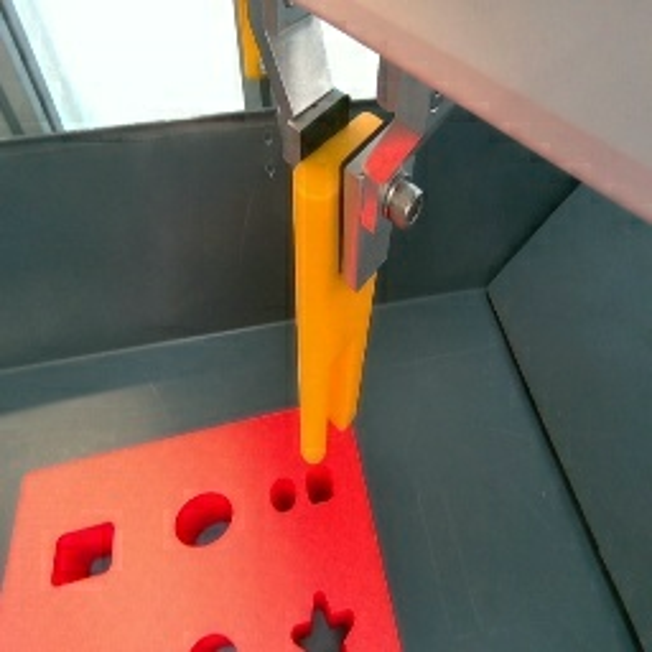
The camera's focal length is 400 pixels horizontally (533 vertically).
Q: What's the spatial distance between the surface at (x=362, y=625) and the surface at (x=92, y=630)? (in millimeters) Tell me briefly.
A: My estimate is 156mm.
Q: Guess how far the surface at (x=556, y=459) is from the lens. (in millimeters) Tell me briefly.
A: Looks like 333mm.
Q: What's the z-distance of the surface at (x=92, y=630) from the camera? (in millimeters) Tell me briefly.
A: Roughly 227mm from the viewpoint.
